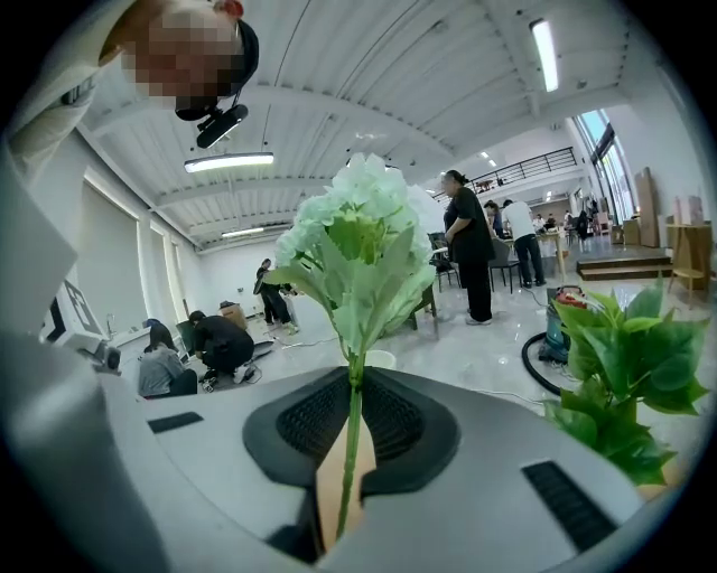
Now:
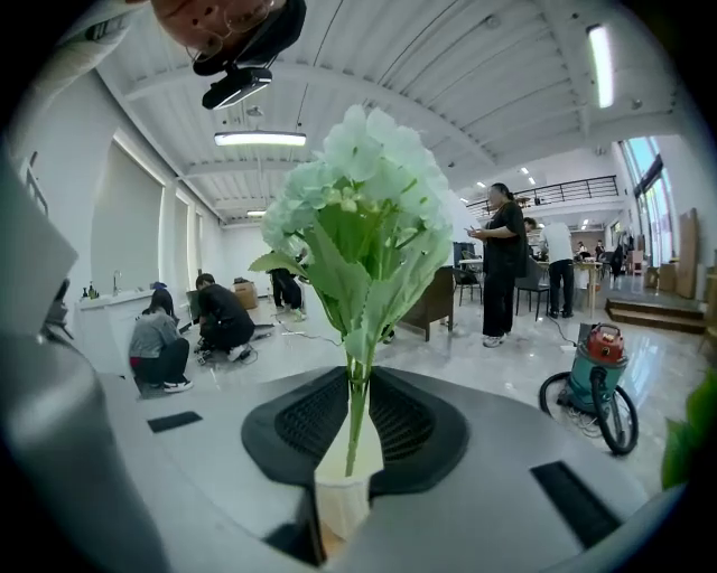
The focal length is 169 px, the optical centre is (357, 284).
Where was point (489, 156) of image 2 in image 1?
[447, 149]
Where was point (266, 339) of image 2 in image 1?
[267, 356]
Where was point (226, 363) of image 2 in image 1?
[233, 386]
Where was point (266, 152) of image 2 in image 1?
[235, 174]
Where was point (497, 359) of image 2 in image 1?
[481, 333]
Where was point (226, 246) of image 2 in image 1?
[205, 272]
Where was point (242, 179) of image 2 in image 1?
[214, 203]
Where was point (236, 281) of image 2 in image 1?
[222, 305]
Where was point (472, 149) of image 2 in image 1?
[430, 145]
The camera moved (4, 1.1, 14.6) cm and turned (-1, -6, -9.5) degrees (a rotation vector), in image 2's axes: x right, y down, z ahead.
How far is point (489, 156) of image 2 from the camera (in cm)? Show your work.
Same point in image 1: (447, 149)
Lens distortion: too large to triangulate
Depth by eye ≈ 230.5 cm
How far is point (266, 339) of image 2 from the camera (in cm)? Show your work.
Same point in image 1: (267, 356)
Lens distortion: too large to triangulate
Depth by eye ≈ 200.6 cm
